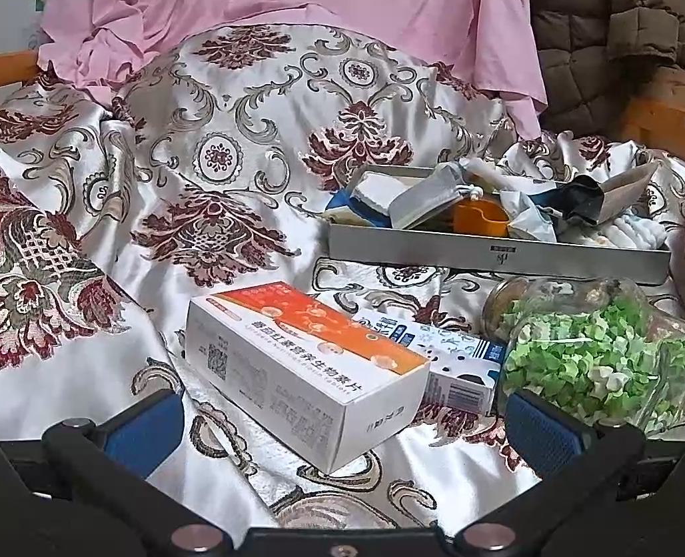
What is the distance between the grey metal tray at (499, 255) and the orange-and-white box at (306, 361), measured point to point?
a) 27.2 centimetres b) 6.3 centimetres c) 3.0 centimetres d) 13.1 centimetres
a
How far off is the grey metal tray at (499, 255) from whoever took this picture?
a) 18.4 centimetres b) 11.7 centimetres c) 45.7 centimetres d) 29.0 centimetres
c
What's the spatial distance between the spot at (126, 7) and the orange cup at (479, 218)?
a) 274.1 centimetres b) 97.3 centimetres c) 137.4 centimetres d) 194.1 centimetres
b
